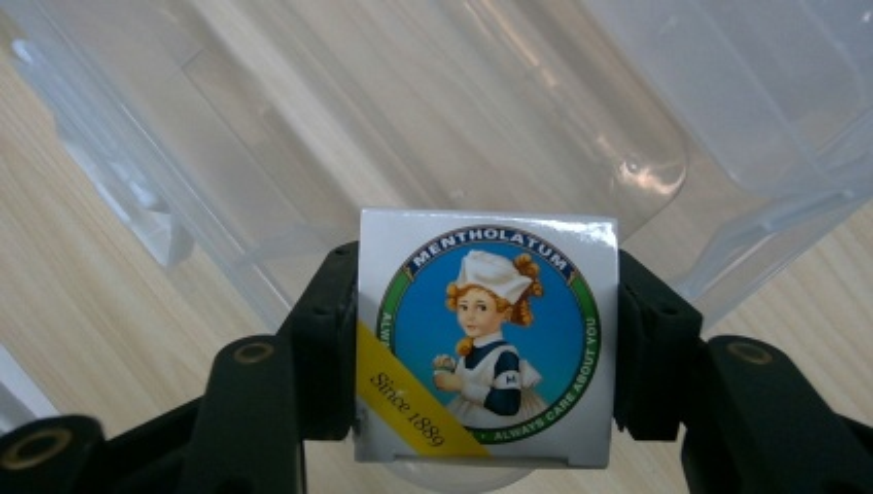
**Let's figure out how wide the small printed box near (489, 285) is. Use meters. Leave out the unit.**
0.046

**What's the depth of the small printed box near (489, 285) in this frame? Use meters. Leave out the unit.**
0.081

